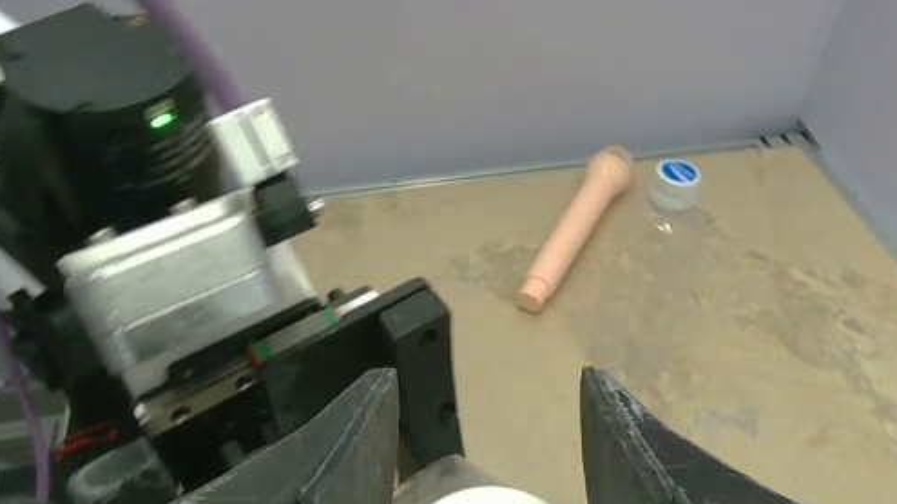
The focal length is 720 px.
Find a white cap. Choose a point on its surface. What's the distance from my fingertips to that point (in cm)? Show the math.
Where the fingertips would meet: pixel (491, 385), depth ~ 14.9 cm
White cap: pixel (675, 187), depth ~ 47.2 cm
Forward = object depth - fingertip depth = 47.2 - 14.9 = 32.3 cm
Right of the fingertips ~ 11.9 cm
Down from the fingertips ~ -9.2 cm
Straight-line distance = sqrt(forward**2 + right**2 + down**2) = sqrt(32.3**2 + 11.9**2 + (-9.2)**2) = 35.6 cm
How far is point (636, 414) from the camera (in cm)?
11.5
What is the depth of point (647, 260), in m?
0.620
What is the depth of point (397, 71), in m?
0.740
